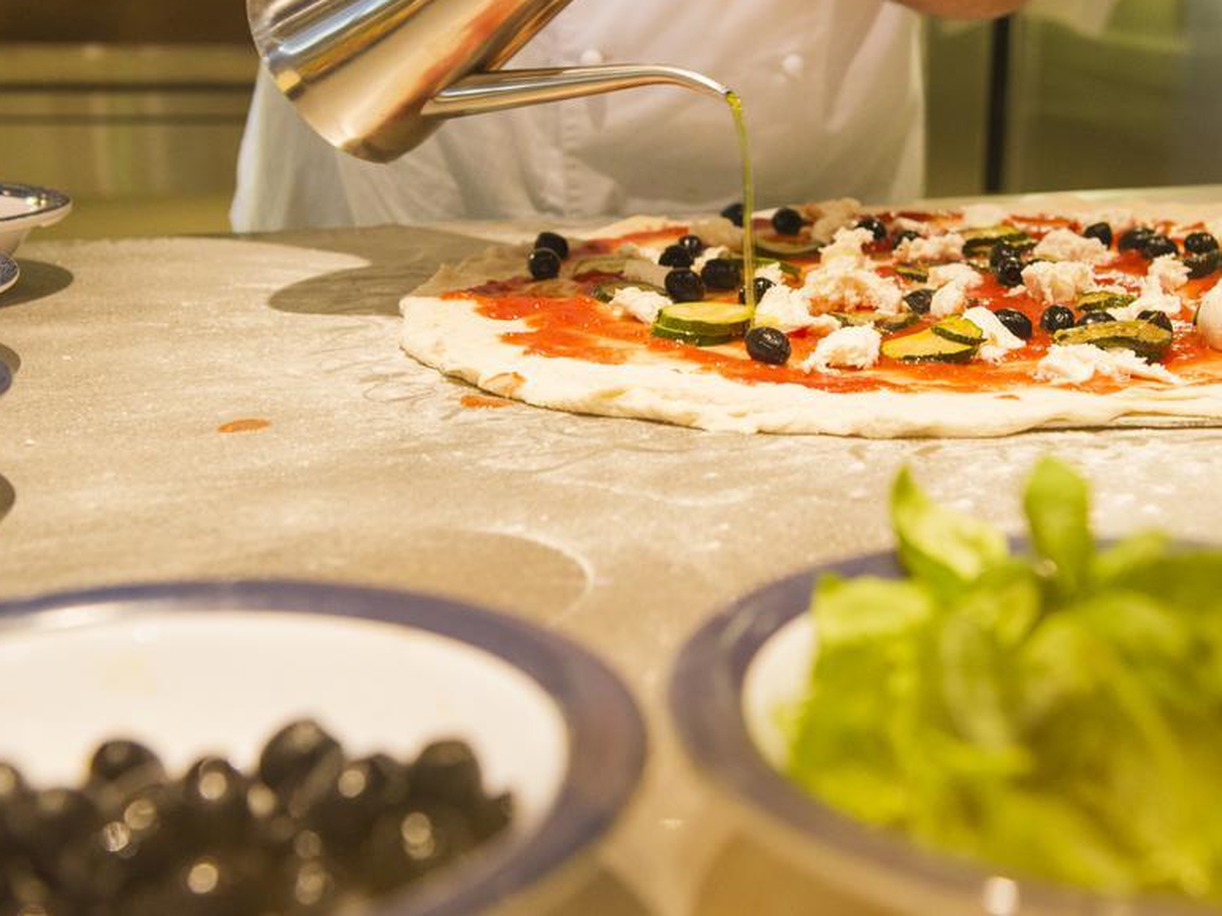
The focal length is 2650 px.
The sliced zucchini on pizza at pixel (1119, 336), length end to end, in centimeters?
4.5cm
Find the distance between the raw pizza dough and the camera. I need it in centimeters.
94.1cm
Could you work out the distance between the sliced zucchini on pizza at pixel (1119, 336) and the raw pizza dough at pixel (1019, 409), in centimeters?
10.1cm
